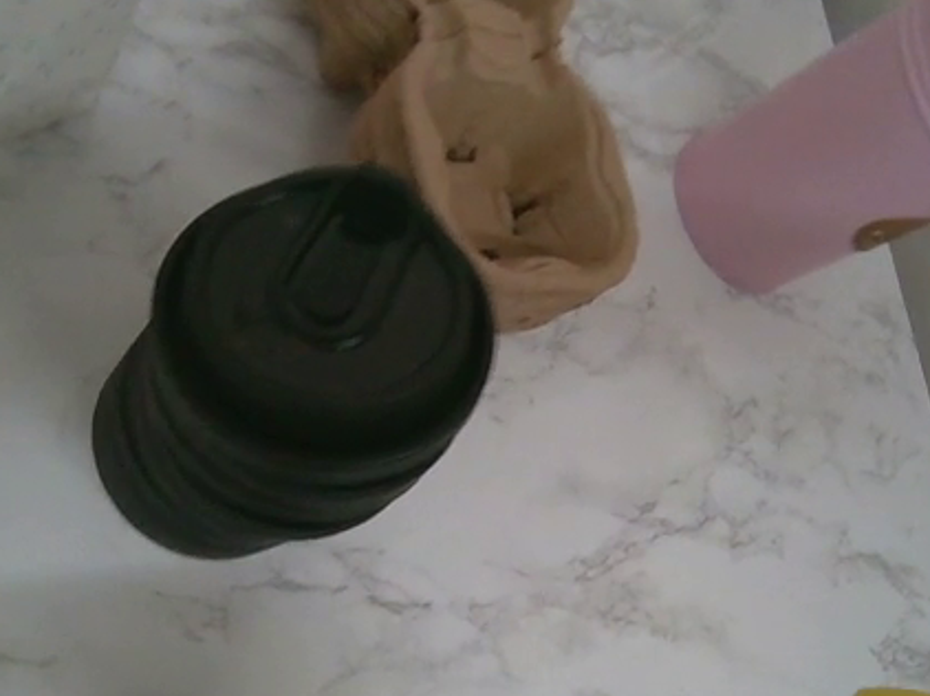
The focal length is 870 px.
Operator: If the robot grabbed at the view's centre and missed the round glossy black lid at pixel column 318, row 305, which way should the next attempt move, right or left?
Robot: left
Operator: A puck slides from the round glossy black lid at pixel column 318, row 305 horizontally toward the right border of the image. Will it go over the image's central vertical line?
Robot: yes
